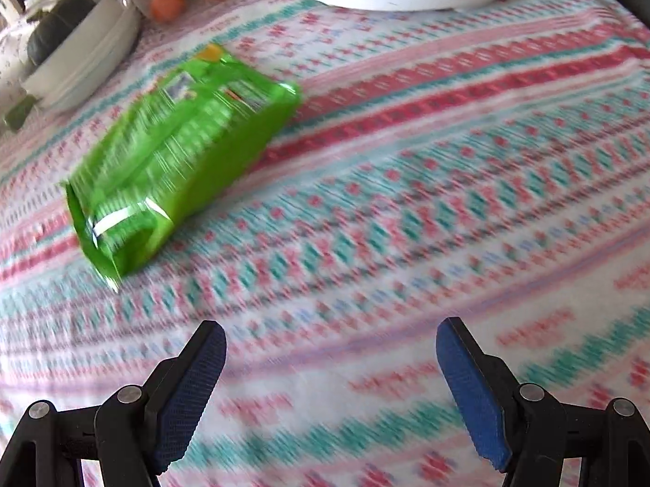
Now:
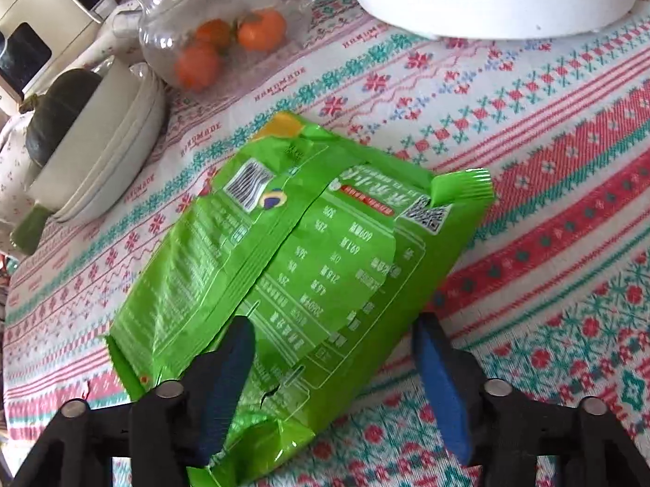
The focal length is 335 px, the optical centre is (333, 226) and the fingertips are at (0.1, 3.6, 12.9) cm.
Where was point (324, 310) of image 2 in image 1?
[194, 152]
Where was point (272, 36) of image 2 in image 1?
out of view
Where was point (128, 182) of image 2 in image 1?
[99, 83]
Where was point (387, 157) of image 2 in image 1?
[262, 77]
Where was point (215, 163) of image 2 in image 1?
[162, 73]
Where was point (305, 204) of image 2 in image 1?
[203, 98]
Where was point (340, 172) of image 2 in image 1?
[228, 81]
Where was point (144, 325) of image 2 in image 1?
[93, 173]
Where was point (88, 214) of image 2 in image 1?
[64, 105]
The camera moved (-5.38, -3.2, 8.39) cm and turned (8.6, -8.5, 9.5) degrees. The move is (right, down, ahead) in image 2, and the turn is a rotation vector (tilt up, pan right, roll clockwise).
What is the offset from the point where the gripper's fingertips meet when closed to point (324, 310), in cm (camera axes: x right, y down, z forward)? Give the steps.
Same point in image 1: (194, 152)
Lens distortion: too large to triangulate
Depth by eye ~ 11.1 cm
Right of the camera = (x - centre x) * depth / focal length = (324 - 333) * 11.1 / 335 = -0.3 cm
Down from the camera = (y - centre y) * depth / focal length = (310 - 226) * 11.1 / 335 = 2.8 cm
From the fingertips = (right, down, depth) - fingertips = (-0.3, 2.8, 11.1) - (0.1, 3.6, 12.9) = (-0.4, -0.8, -1.8) cm
Is that point where the fingertips would close? maybe
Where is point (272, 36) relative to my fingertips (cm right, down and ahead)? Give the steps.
Same point in image 1: out of view, so can't triangulate
Depth by eye ~ 22.1 cm
Right of the camera ~ -4.6 cm
Down from the camera ~ -14.3 cm
From the fingertips = (right, down, depth) - fingertips = (-4.6, -14.3, 22.1) - (0.1, 3.6, 12.9) = (-4.7, -17.9, 9.2) cm
Is that point where the fingertips would close? no
